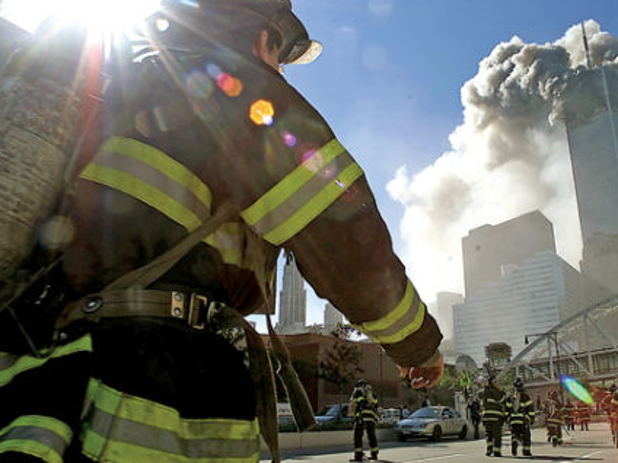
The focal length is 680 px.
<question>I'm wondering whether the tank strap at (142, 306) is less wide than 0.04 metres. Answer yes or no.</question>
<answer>no</answer>
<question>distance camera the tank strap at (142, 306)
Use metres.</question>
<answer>about 1.316 metres</answer>
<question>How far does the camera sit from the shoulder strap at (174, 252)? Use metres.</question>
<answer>about 1.360 metres</answer>
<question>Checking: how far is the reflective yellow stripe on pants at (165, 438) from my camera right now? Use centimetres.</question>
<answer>about 120.8 centimetres</answer>
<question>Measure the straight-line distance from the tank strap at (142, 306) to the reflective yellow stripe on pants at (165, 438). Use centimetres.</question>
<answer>about 26.1 centimetres</answer>
